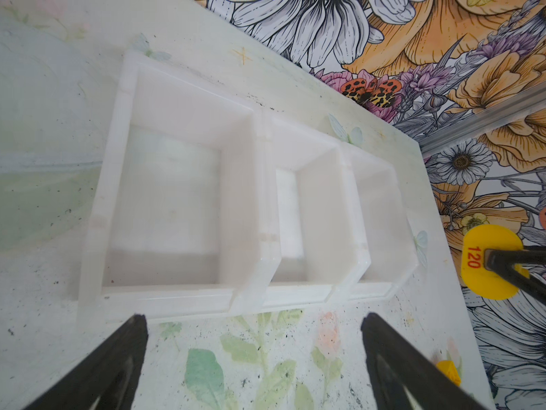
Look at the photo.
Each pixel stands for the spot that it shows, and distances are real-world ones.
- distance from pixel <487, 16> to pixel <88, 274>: 650 mm.
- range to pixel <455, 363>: 461 mm.
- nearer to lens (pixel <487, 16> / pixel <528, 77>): Pixel <487, 16>.
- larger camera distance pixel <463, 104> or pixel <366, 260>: Pixel <463, 104>.
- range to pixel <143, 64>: 163 mm.
